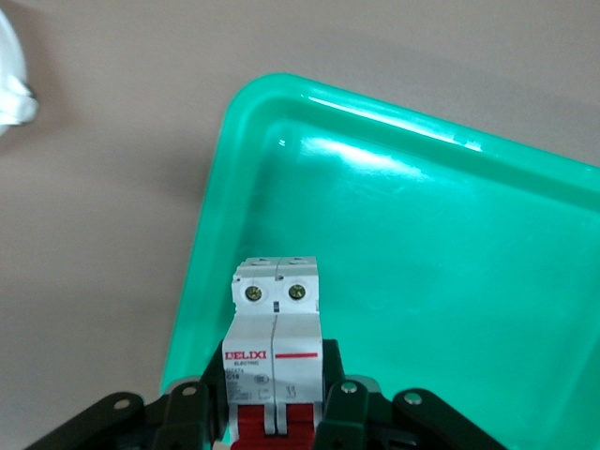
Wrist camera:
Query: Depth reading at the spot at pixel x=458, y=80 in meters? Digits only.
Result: 0.24
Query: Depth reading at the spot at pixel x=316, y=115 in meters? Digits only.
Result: 0.24
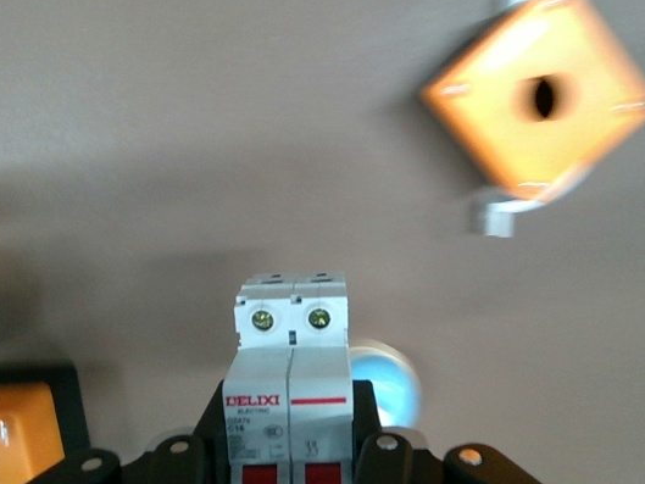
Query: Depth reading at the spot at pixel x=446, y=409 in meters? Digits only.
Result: 0.34
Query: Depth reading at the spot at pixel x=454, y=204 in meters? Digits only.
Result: 0.30
